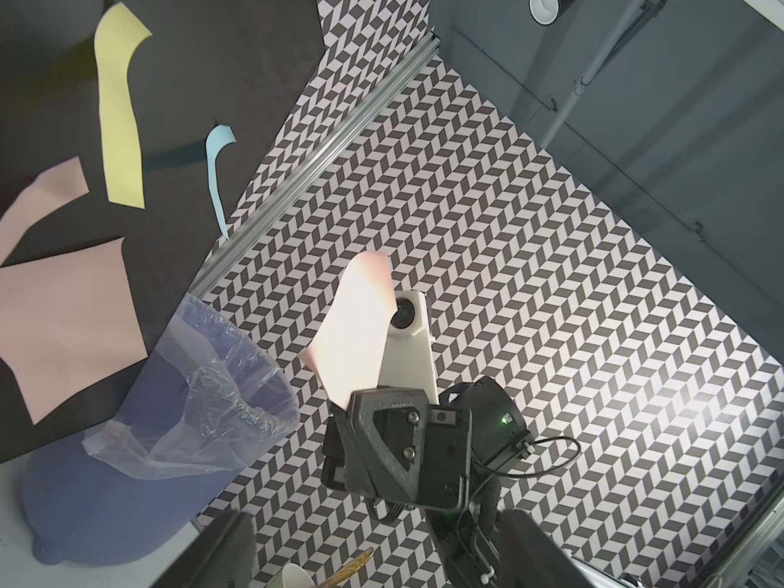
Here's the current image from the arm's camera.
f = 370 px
The camera's distance to the pink sticky note at (48, 309) comes out to 190 mm.
Centering the tool tip on the pink sticky note at (48, 309) calls for a sideways translation of 154 mm left.
